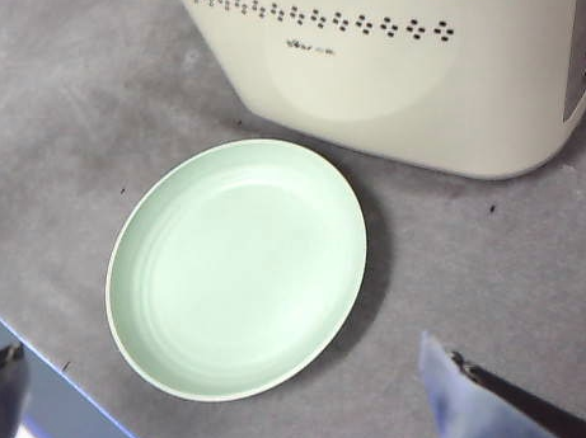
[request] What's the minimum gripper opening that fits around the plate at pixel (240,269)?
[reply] About 19.9 cm across.
